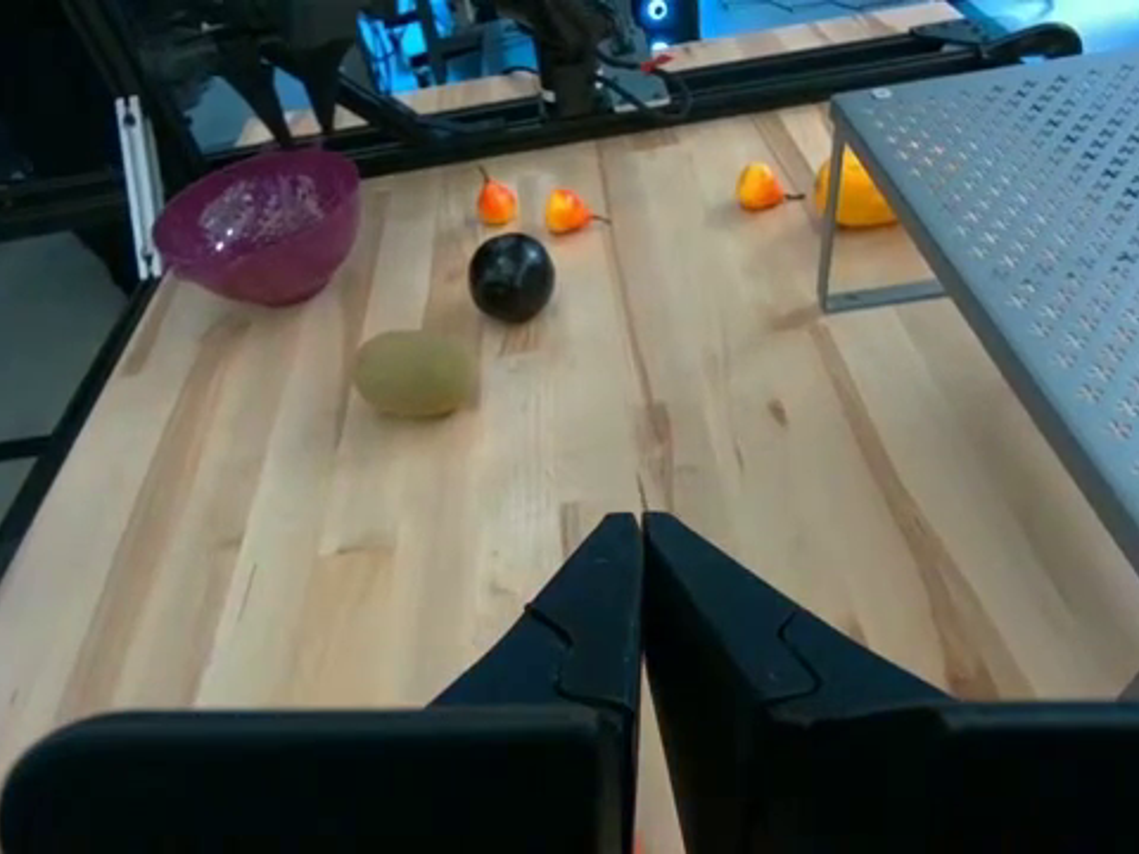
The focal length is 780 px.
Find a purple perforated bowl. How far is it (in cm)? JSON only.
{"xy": [285, 209], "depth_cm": 59.2}
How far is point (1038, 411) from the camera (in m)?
0.247
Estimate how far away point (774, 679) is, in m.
0.062
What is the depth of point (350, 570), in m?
0.402
